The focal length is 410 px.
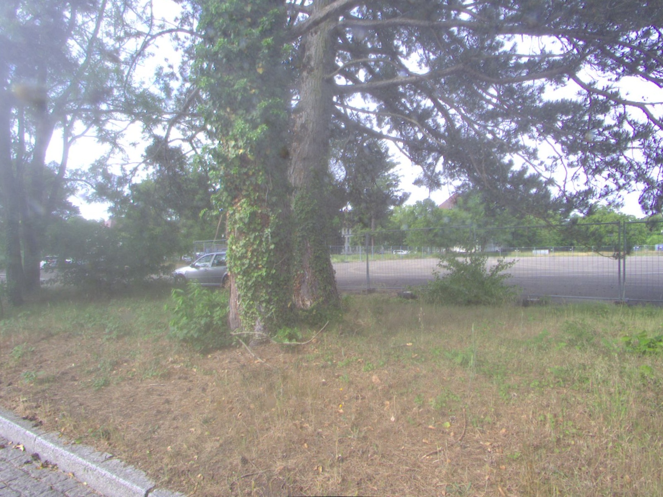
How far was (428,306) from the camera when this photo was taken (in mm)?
8272

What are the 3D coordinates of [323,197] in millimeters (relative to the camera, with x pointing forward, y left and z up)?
(7561, 144, 909)

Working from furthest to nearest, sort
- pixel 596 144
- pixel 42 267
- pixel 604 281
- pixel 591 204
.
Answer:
1. pixel 604 281
2. pixel 42 267
3. pixel 591 204
4. pixel 596 144

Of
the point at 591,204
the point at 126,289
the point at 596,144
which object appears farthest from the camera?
the point at 126,289

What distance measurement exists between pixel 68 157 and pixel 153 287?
4760 millimetres

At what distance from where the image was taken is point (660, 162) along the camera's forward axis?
720 centimetres

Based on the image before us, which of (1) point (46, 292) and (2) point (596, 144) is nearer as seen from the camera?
(2) point (596, 144)

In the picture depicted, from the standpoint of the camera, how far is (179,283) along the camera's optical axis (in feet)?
44.4

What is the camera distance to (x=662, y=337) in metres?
4.62

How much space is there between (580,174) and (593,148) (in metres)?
0.81

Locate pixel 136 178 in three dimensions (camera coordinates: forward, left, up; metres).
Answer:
(10.80, 5.16, 1.77)

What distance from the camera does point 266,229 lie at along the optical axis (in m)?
4.64

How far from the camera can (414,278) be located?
795 inches

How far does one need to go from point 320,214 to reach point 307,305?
1582 mm

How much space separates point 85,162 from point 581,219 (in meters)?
14.9

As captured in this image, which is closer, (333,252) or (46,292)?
(333,252)

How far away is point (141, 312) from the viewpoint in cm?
714

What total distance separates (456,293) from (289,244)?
6125 mm

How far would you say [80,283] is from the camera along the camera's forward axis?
37.4 ft

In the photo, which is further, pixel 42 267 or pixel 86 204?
pixel 86 204

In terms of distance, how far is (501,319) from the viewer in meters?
6.67

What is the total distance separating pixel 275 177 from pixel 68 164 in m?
11.1

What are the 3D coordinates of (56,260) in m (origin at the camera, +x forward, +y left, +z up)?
(10.90, 7.39, -0.31)
